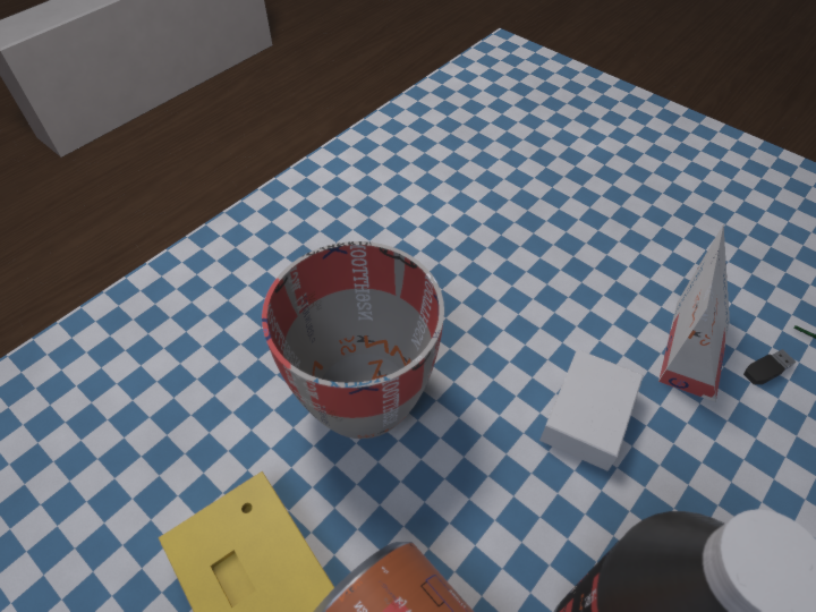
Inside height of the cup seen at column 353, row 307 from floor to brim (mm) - 93 mm
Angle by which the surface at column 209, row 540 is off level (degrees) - 0 deg
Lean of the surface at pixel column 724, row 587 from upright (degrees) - 0 deg
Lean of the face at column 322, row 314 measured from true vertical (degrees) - 10 deg
